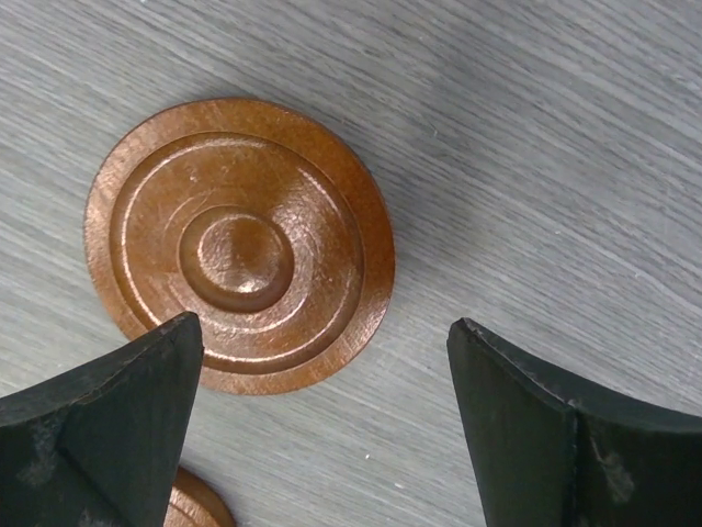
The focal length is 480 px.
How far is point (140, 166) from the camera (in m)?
0.159
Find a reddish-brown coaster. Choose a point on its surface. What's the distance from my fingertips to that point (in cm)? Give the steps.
Where the fingertips would meet: pixel (323, 327), depth ≈ 14.9 cm
Reddish-brown coaster: pixel (237, 224), depth ≈ 16.4 cm
Ahead = object depth − fingertip depth = 16.4 − 14.9 = 1.5 cm
Right of the fingertips ≈ -3.0 cm
Down from the fingertips ≈ -3.3 cm
Distance = √(ahead² + right² + down²) = √(1.5² + (-3.0)² + (-3.3)²) = 4.7 cm
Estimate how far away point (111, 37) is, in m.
0.150
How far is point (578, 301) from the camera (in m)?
0.173
